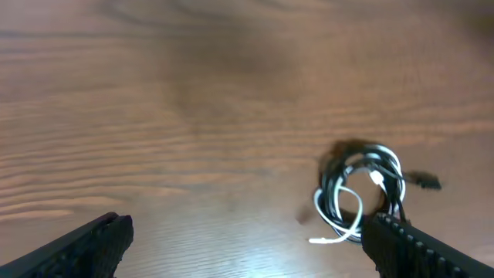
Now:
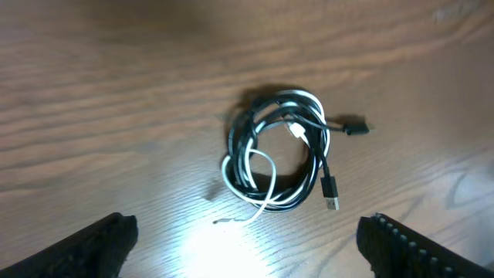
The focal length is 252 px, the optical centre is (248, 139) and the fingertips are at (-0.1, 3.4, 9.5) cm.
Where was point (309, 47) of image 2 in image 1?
[389, 114]
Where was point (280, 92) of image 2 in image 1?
[366, 145]
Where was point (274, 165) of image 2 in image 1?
[361, 202]
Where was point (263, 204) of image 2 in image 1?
[347, 232]
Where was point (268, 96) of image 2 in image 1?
[356, 148]
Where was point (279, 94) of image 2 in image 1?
[365, 147]
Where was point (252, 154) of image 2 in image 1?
[340, 191]
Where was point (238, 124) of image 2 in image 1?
[330, 166]
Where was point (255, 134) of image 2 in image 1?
[346, 175]
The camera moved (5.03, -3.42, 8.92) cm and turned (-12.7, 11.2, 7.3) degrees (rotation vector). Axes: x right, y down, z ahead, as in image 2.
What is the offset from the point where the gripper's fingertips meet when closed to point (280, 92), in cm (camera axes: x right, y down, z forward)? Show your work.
Match in image 1: (366, 145)
Lens distortion: small
With the camera's turn undone = (366, 145) rotated by (12.7, -11.2, -7.3) degrees = (309, 78)
Disparity in x = 309 - 280 = 29 px
Pixels from centre = 309 - 248 = 61 px
Depth = (focal length * move right - pixels from centre * move ahead) / disparity = (252 * 5.03 - 61 * 8.92) / 29 = (1267.56 - 544.12) / 29 = 723.44 / 29 = 24.9 cm
Right of the camera = (x - centre x) * depth / focal length = (280 - 248) * 24.9 / 252 = 3.2 cm
Down from the camera = (y - centre y) * depth / focal length = (92 - 139) * 24.9 / 252 = -4.6 cm
From the fingertips = (right, down, depth) - fingertips = (3.2, -4.6, 24.9) - (-0.1, 3.4, 9.5) = (3.3, -8.0, 15.4) cm
Between the fingers? no
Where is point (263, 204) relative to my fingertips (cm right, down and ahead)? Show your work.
Match in image 1: (347, 232)
Lens distortion: small
With the camera's turn undone = (347, 232) rotated by (12.7, -11.2, -7.3) degrees = (297, 160)
Disparity in y = 160 - 204 = -44 px
Pixels from centre = 160 - 139 = 21 px
Depth = (focal length * move down - pixels from centre * move ahead) / disparity = (252 * (-3.42) - 21 * 8.92) / (-44) = (-861.84 - 187.32) / (-44) = -1049.16 / (-44) = 23.8 cm
Right of the camera = (x - centre x) * depth / focal length = (263 - 248) * 23.8 / 252 = 1.4 cm
Down from the camera = (y - centre y) * depth / focal length = (204 - 139) * 23.8 / 252 = 6.1 cm
From the fingertips = (right, down, depth) - fingertips = (1.4, 6.1, 23.8) - (-0.1, 3.4, 9.5) = (1.5, 2.7, 14.3) cm
Between the fingers? no
